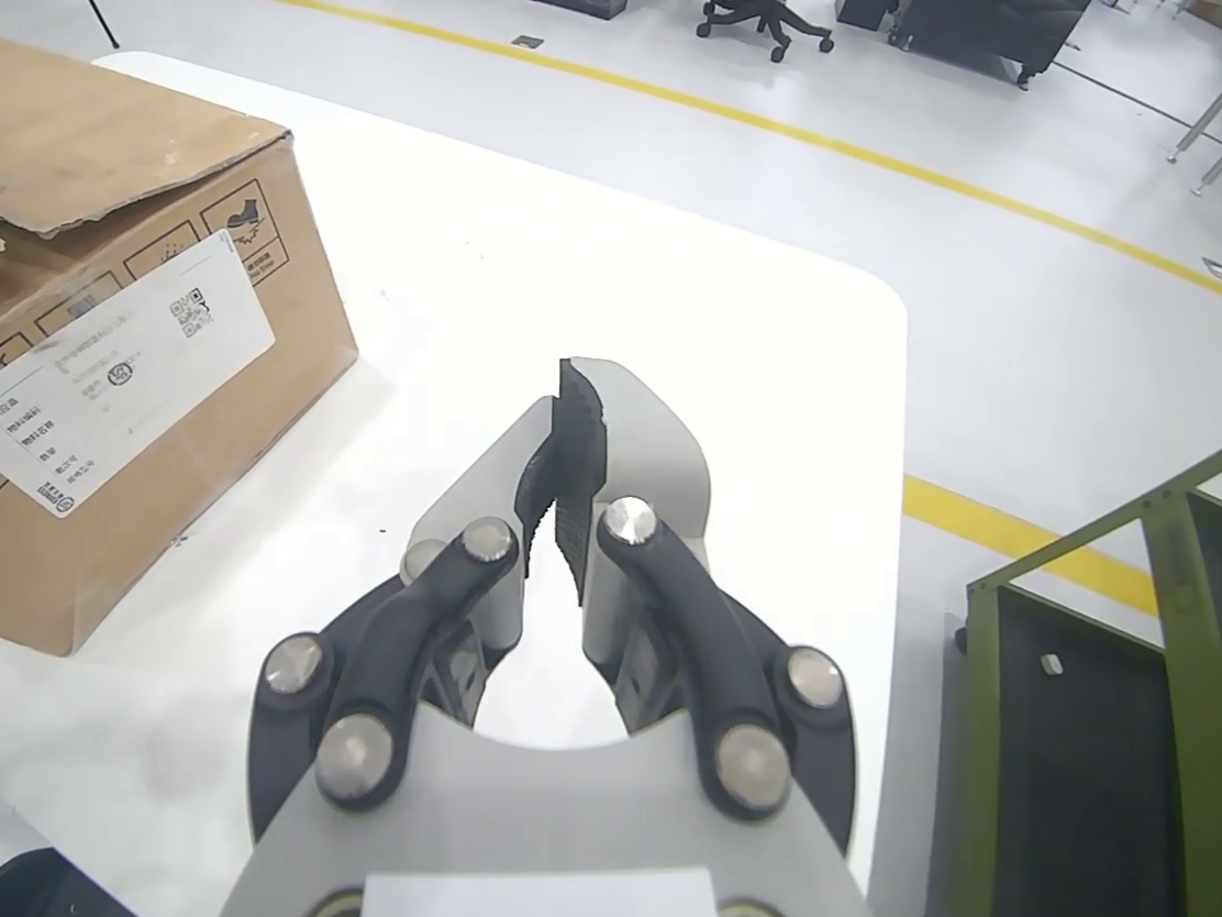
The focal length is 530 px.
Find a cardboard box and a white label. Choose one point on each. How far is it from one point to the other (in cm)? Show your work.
Cardboard box: at (93, 361), depth ≈ 21.1 cm
White label: at (74, 409), depth ≈ 21.1 cm
Difference in the image plane ≈ 2.2 cm
Depth difference = 21.1 − 21.1 = 0.0 cm
Straight-line distance = √(difference in the image plane² + depth difference²) = √(2.2² + 0.0²) = 2.2 cm
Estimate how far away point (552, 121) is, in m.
1.868
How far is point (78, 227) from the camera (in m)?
0.200
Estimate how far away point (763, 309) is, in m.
0.441
